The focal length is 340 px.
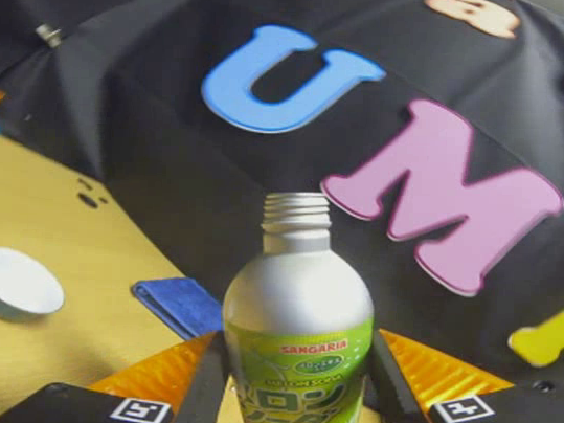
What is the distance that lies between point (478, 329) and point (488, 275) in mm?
92

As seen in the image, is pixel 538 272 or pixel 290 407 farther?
pixel 538 272

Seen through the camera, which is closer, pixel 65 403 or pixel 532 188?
pixel 65 403

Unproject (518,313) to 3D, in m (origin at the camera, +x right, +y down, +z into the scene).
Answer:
(0.352, 0.164, 0.403)

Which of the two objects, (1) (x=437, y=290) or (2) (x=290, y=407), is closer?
(2) (x=290, y=407)

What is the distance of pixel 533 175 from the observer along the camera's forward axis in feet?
1.431

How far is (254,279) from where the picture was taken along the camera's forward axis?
0.401 feet

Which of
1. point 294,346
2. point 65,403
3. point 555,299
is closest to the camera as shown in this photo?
point 65,403

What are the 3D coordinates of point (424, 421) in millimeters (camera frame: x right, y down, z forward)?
(40, 65, 73)

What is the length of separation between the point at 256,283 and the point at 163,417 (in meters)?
0.063

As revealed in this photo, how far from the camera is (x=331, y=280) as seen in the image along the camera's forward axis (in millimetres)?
120

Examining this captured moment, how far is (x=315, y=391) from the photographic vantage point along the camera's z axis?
0.364 feet

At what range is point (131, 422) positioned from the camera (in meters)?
0.065

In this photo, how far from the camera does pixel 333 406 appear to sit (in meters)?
0.115

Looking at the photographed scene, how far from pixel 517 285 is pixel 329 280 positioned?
1.484 feet

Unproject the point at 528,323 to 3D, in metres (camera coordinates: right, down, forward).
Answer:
(0.371, 0.181, 0.393)

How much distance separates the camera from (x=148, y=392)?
90 mm

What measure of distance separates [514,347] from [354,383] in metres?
0.449

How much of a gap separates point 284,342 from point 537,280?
0.482 metres

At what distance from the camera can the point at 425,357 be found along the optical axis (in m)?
0.109

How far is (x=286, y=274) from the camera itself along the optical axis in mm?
120

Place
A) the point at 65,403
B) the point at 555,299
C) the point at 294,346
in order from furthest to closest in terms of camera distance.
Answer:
the point at 555,299, the point at 294,346, the point at 65,403

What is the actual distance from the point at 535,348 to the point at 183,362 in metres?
0.526
